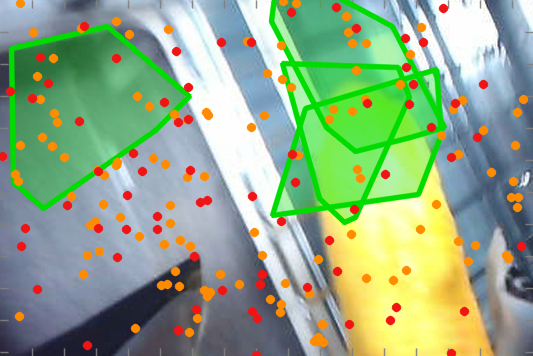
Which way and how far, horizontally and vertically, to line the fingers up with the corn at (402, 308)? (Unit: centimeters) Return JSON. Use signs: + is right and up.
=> {"right_cm": 1.0, "up_cm": -0.1}
